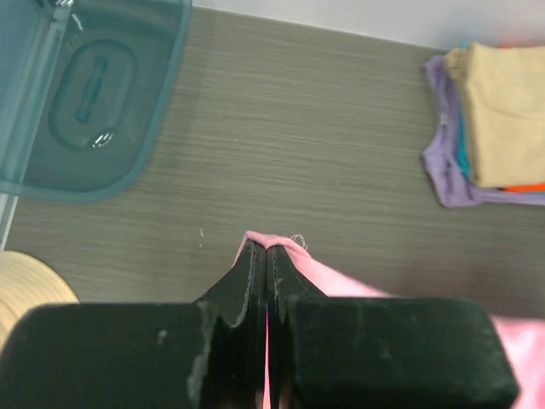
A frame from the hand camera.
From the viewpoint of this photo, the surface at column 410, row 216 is 50.3cm away.
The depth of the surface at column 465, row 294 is 48.6cm.
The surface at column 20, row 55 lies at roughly 46.4cm from the camera.
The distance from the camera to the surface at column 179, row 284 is 43.6cm.
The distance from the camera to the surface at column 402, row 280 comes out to 47.7cm.
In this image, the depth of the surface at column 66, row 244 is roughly 42.8cm.
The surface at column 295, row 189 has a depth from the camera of 48.8cm.
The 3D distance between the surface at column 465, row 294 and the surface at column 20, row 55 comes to 72.2cm.
